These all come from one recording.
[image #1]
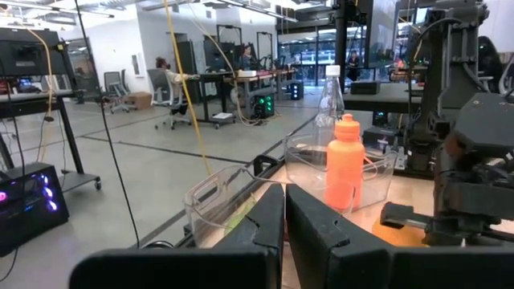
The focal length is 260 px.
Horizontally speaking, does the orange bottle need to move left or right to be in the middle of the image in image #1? Left.
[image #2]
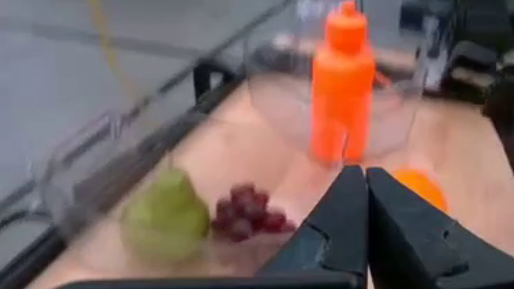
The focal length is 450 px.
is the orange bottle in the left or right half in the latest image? Right.
